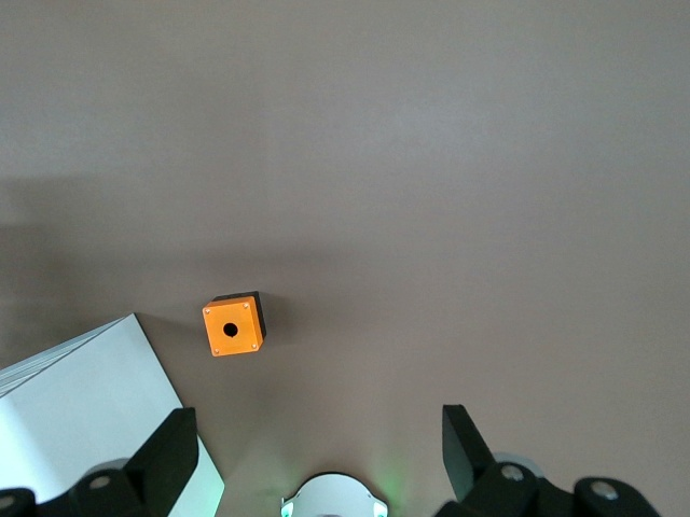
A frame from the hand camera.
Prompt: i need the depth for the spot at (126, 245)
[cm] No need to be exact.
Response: Roughly 66 cm.

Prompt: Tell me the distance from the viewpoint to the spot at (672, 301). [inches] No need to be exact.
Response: Roughly 26 in.

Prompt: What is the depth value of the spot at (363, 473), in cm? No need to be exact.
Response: Roughly 73 cm.

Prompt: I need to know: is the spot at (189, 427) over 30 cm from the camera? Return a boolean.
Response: False

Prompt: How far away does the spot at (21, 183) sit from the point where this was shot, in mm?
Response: Roughly 641 mm.

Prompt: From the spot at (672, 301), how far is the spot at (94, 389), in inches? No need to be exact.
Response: Roughly 34 in.

